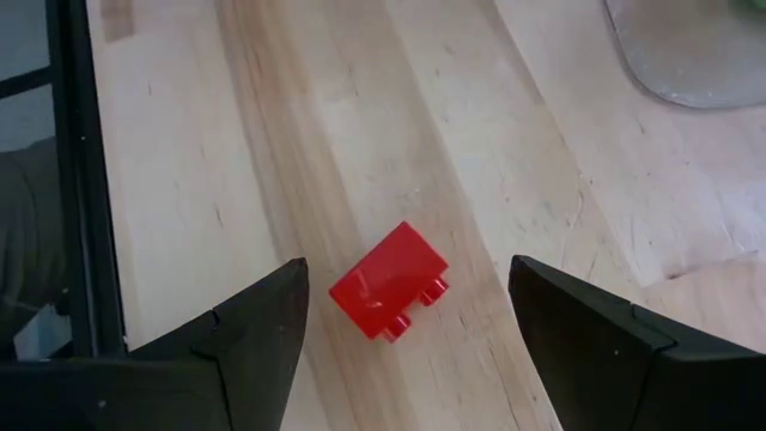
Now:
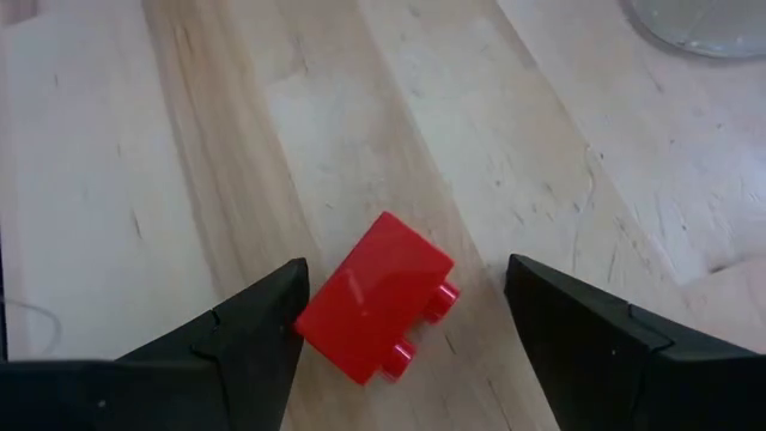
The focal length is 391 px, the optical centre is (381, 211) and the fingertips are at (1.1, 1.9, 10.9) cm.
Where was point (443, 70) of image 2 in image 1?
[468, 101]
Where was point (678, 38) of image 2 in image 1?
[661, 90]
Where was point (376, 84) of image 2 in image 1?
[413, 111]
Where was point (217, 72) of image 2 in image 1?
[283, 92]
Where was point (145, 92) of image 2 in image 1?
[224, 105]
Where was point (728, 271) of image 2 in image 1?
[681, 278]
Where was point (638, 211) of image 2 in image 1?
[616, 228]
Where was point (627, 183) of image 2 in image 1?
[610, 206]
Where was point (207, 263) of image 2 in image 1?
[274, 246]
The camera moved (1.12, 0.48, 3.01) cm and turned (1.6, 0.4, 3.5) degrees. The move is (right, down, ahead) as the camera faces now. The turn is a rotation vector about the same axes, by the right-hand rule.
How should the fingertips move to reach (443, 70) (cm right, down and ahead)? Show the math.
Match in image 1: (468, 101)
Lens distortion: small
With the camera's turn undone = (468, 101) rotated by (-1.6, -0.4, -3.5) degrees = (458, 108)
Parallax in y = 108 - 70 = 38 px
Pixels from centre = 108 - 211 = -103 px
Depth = (focal length · move down - pixels from centre · move ahead) / parallax = (391 · 0.48 - (-103) · 3.01) / 38 = (187.68 - (-310.03)) / 38 = 497.71 / 38 = 13.1 cm
Right of the camera = (x - centre x) · depth / focal length = (443 - 381) · 13.1 / 391 = 2.1 cm
Down from the camera = (y - centre y) · depth / focal length = (70 - 211) · 13.1 / 391 = -4.7 cm
From the fingertips = (right, down, depth) - fingertips = (2.1, -4.7, 13.1) - (1.1, 1.9, 10.9) = (1.0, -6.6, 2.2) cm
If I closed now, would that point be between the fingertips? no
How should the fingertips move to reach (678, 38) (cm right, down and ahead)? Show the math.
Match in image 1: (661, 90)
Lens distortion: small
With the camera's turn undone = (661, 90) rotated by (-1.6, -0.4, -3.5) degrees = (647, 86)
Parallax in y = 86 - 38 = 48 px
Pixels from centre = 86 - 211 = -125 px
Depth = (focal length · move down - pixels from centre · move ahead) / parallax = (391 · 0.48 - (-125) · 3.01) / 48 = (187.68 - (-376.25)) / 48 = 563.93 / 48 = 11.7 cm
Right of the camera ≈ 9.0 cm
Down from the camera ≈ -5.3 cm
From the fingertips = (right, down, depth) - fingertips = (9.0, -5.3, 11.7) - (1.1, 1.9, 10.9) = (7.9, -7.2, 0.8) cm
If I closed now, would that point be between the fingertips? no
